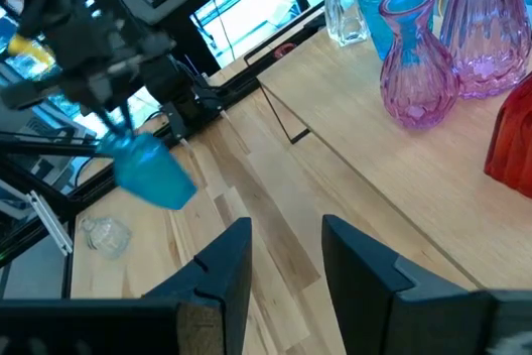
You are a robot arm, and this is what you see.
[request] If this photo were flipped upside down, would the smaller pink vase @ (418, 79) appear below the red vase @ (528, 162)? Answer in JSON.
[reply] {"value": "yes"}
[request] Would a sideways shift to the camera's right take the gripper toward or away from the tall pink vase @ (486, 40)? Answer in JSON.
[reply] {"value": "toward"}
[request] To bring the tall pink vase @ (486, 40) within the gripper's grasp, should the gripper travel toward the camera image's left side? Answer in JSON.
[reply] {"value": "no"}
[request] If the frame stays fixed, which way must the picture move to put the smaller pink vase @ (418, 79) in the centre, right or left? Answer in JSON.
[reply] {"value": "left"}
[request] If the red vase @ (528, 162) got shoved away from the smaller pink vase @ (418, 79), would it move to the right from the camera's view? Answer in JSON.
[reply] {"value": "yes"}
